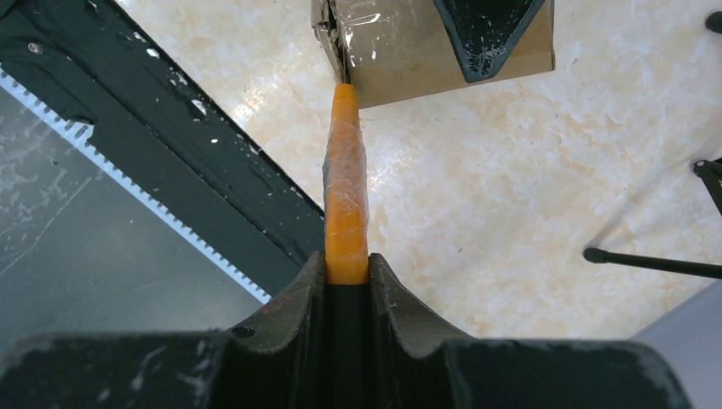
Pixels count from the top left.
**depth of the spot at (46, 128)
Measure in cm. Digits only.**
35.4

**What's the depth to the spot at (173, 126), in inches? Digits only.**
14.4

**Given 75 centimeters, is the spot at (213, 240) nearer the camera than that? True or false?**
true

